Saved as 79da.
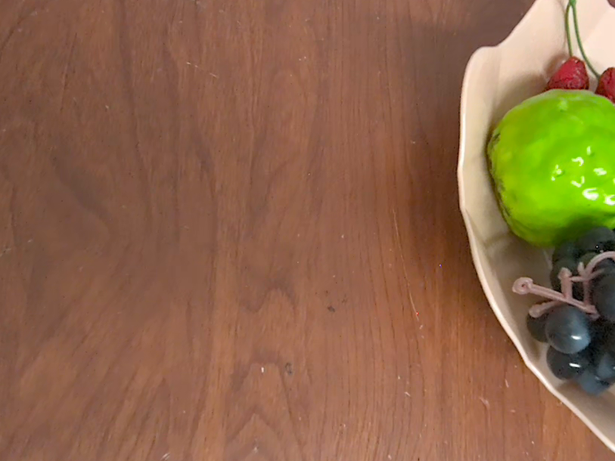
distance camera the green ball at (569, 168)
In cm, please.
23.1 centimeters
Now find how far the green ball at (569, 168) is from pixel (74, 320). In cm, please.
23.5 centimeters
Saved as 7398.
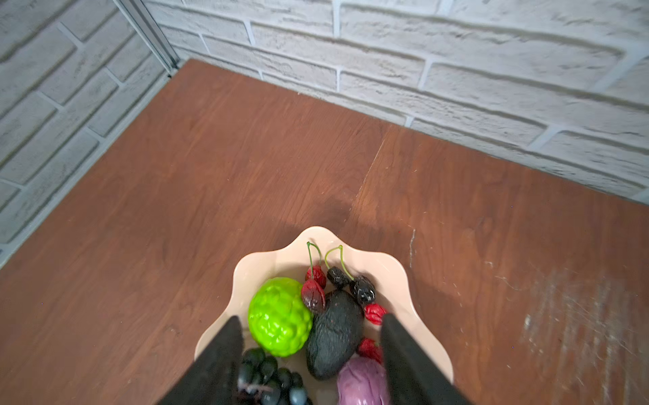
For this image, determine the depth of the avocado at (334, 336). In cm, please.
24.0 centimeters
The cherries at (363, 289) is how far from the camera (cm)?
26.2 centimeters
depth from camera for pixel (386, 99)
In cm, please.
38.5 centimeters
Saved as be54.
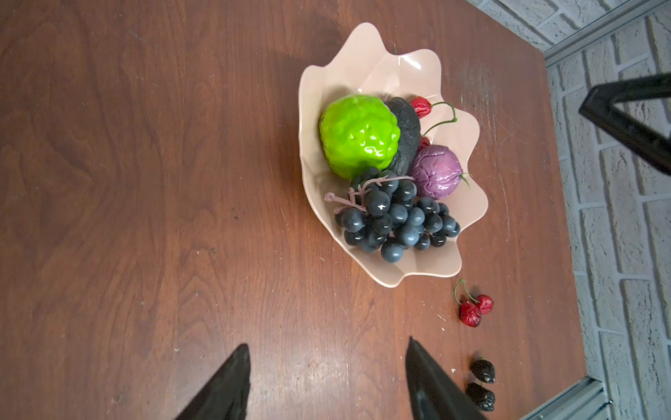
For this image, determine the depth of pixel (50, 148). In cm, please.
17.5 centimeters
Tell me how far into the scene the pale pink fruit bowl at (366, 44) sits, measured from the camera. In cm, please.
25.6 centimeters
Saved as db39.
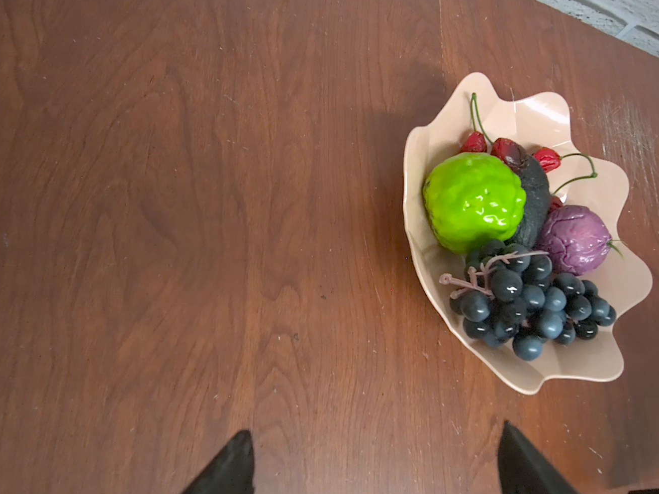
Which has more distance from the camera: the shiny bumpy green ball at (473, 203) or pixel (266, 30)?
Pixel (266, 30)
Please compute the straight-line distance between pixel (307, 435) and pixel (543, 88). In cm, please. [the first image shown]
22.6 centimeters
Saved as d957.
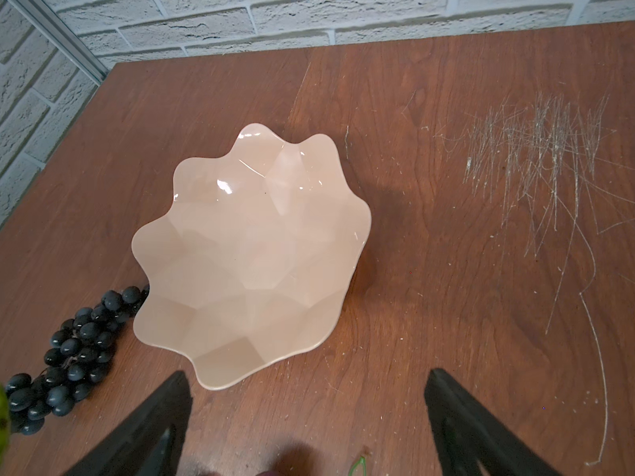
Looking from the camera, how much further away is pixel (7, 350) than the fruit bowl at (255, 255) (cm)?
5.4 centimeters
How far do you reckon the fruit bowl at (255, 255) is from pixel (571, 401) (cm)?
30.1 centimeters
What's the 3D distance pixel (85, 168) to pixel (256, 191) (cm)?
39.8 centimeters
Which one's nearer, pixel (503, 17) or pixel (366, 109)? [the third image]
Pixel (366, 109)
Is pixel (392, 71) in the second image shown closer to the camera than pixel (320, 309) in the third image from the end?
No
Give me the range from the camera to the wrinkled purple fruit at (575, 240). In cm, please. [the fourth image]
26.4 centimeters
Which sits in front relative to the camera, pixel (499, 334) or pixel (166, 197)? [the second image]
Pixel (499, 334)
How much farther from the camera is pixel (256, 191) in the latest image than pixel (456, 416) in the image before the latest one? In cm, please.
6.5 centimeters
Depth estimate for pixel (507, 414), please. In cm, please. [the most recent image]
21.6 centimeters
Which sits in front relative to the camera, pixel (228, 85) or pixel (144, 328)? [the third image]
Pixel (144, 328)
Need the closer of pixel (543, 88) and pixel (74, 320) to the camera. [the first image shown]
Pixel (74, 320)
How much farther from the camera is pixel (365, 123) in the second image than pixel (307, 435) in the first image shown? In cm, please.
17.1 centimeters
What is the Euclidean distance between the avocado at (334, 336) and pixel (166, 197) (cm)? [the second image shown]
36.7 centimeters
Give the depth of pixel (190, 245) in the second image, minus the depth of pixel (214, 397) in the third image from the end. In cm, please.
30.6 centimeters
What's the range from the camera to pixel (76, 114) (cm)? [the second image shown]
48.7 centimeters
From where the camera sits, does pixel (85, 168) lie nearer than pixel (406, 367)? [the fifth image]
No
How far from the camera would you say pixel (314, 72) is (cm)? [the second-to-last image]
32.3 centimeters
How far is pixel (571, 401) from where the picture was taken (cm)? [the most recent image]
21.1 centimeters
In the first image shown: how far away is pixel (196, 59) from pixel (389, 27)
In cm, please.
11.5 centimeters
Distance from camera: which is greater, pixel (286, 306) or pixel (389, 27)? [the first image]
Pixel (389, 27)
